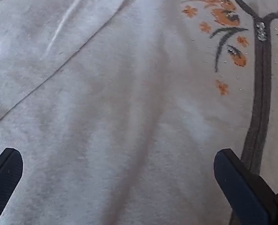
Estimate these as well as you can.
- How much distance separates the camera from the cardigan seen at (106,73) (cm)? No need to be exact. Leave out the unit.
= 18
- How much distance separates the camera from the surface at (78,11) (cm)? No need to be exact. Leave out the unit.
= 19
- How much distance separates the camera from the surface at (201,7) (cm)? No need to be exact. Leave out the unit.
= 23
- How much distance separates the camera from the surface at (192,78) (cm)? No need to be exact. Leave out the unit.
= 18
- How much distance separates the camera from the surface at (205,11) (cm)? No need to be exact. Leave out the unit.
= 23
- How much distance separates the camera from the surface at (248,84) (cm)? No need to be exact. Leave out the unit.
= 19
